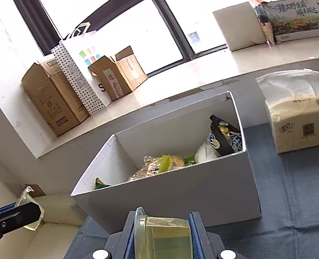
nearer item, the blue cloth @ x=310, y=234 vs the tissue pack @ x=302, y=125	the blue cloth
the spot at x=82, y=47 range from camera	868 mm
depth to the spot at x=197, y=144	423 mm
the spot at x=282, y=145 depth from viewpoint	304 mm
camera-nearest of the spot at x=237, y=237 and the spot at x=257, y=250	the spot at x=257, y=250
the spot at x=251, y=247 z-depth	199 mm
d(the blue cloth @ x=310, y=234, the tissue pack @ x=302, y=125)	181 mm
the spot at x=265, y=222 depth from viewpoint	219 mm
